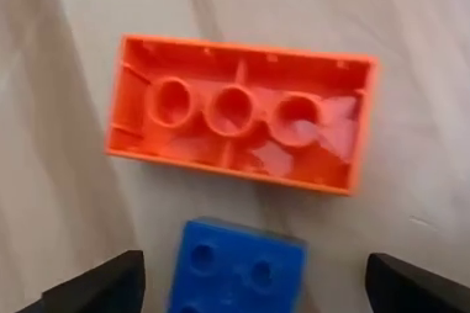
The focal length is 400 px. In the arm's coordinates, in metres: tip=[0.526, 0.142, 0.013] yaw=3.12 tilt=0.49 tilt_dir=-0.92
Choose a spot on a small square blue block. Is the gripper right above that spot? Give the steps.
Small square blue block: at (237, 281)
Where the gripper would land: (264, 264)
Offset right in the picture ≈ -0.004 m
Offset up in the picture ≈ -0.003 m
Picture right, in the arm's axes = (cos(yaw), sin(yaw)) = (cos(3.12), sin(3.12)) = (-1.000, 0.022)
Picture up, in the arm's axes = (-sin(yaw), cos(yaw)) = (-0.022, -1.000)
Move = offset right * picture right + offset up * picture up = -0.004 * (-1.000, 0.022) + (-0.003) * (-0.022, -1.000) = (0.004, 0.003) m
Goal = tip + move = (0.526, 0.142) + (0.004, 0.003) = (0.530, 0.145) m
Distance to move = sqrt(0.004^2 + 0.003^2) = 0.005 m
Lined up (within 0.02 m)? 0.005 < 0.02, so yes
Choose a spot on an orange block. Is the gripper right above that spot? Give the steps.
Orange block: at (239, 110)
Where the gripper would land: (264, 264)
Offset right in the picture ≈ -0.004 m
Offset up in the picture ≈ 0.040 m
Picture right, in the arm's axes = (cos(yaw), sin(yaw)) = (cos(3.12), sin(3.12)) = (-1.000, 0.022)
Picture up, in the arm's axes = (-sin(yaw), cos(yaw)) = (-0.022, -1.000)
Move = offset right * picture right + offset up * picture up = -0.004 * (-1.000, 0.022) + 0.040 * (-0.022, -1.000) = (0.003, -0.040) m
Goal = tip + move = (0.526, 0.142) + (0.003, -0.040) = (0.529, 0.102) m
Distance to move = sqrt(0.003^2 + (-0.040)^2) = 0.040 m
Lined up (within 0.02 m)? 0.040 >= 0.02, so no
